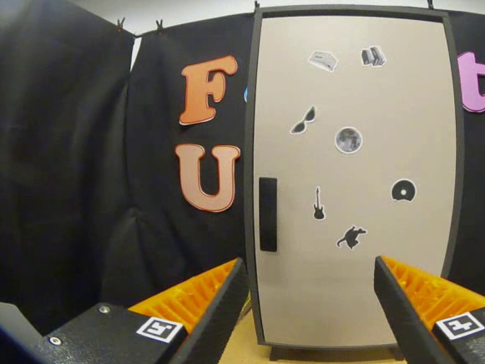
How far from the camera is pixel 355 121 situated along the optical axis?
384 millimetres

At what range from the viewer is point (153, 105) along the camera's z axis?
116.4 centimetres

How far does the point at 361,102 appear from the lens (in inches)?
14.81

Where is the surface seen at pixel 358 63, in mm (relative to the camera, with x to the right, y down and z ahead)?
(180, -218, 368)

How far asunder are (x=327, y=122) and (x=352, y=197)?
142 mm

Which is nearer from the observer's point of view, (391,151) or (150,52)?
(391,151)

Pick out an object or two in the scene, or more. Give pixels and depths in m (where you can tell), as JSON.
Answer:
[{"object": "black textured mount", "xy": [106, 346]}, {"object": "small square black-and-white marker", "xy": [160, 329], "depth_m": 0.084}]

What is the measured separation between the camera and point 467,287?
756 millimetres

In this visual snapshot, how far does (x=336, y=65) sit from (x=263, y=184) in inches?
9.77

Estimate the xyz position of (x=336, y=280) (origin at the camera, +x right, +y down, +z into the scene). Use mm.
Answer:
(151, 204, 431)

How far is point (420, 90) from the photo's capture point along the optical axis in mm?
341

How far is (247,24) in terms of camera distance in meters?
0.98

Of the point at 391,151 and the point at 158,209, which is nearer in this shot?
the point at 391,151

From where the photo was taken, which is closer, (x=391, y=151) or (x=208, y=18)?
(x=391, y=151)

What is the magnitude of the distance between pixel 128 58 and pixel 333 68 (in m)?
1.22

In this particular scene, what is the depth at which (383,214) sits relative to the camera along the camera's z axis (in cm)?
38.9

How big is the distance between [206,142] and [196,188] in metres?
0.21

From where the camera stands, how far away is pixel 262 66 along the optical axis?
1.381 feet
